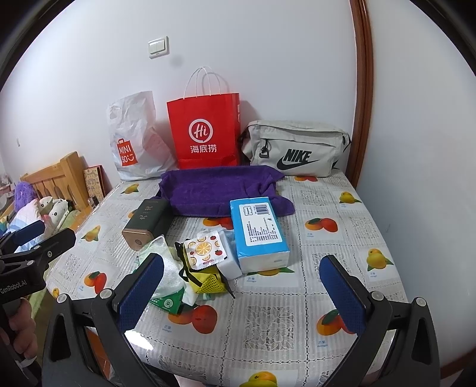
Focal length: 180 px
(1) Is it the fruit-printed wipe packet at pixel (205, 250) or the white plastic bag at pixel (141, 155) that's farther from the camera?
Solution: white plastic bag
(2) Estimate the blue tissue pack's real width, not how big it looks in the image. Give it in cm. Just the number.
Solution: 8.6
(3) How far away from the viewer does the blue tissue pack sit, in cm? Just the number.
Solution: 30.5
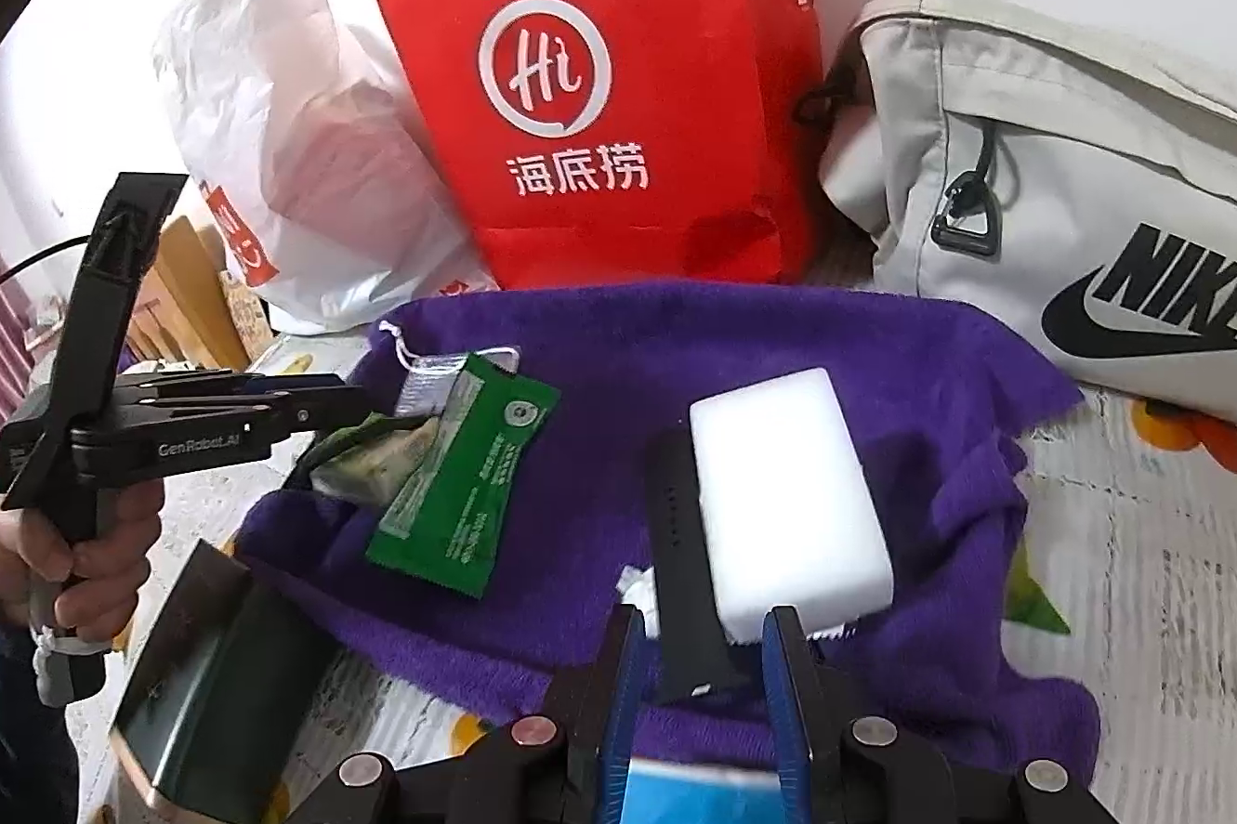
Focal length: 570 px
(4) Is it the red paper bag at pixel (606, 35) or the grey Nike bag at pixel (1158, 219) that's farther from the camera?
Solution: red paper bag
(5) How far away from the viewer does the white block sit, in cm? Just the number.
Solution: 16.6
